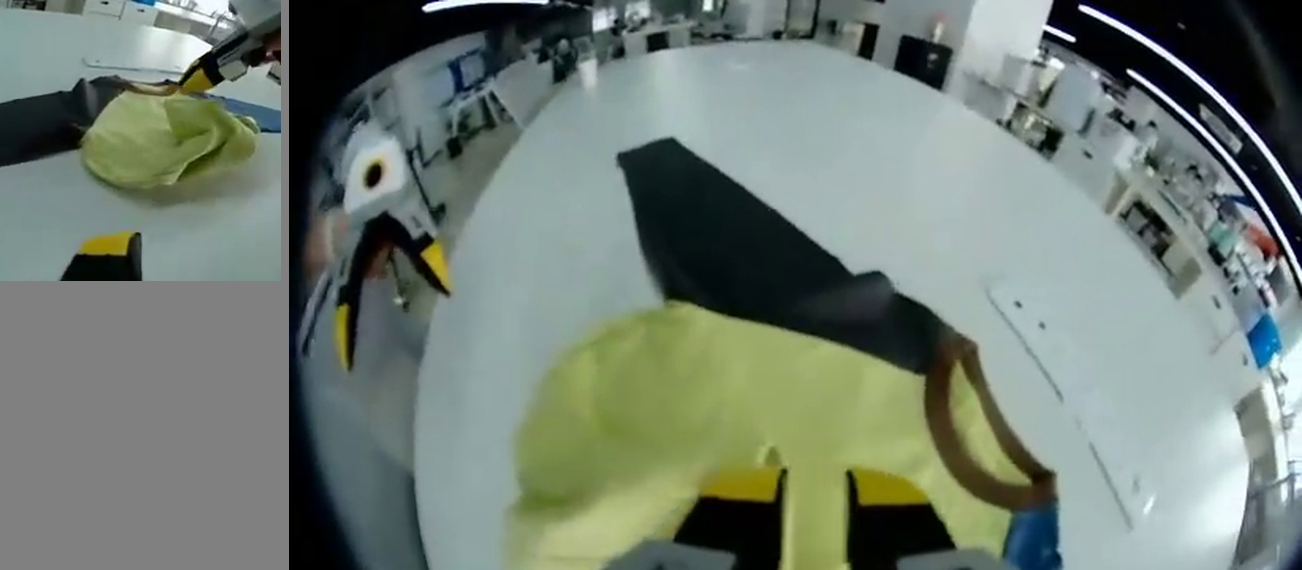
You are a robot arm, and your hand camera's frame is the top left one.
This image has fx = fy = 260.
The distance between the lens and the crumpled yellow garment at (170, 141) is 35.7 centimeters.
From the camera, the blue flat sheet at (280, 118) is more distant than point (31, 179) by 30.4 centimeters.
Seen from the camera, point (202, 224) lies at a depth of 24.4 centimeters.
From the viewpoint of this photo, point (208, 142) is 28.5 centimeters away.
